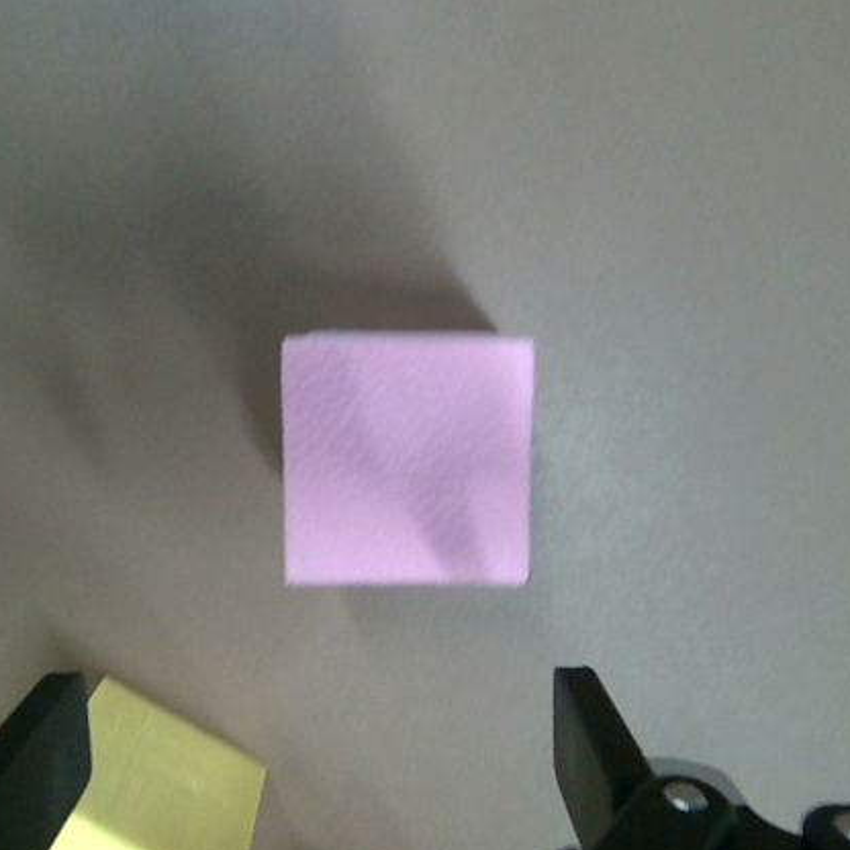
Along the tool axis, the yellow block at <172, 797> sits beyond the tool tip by 62mm.
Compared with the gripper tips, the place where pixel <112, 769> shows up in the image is lower.
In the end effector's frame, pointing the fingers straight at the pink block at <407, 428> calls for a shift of 19mm right and 48mm up.
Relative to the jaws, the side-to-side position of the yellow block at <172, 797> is 48mm left.
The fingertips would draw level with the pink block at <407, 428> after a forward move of 31mm.
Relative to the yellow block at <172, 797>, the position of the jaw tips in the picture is higher.
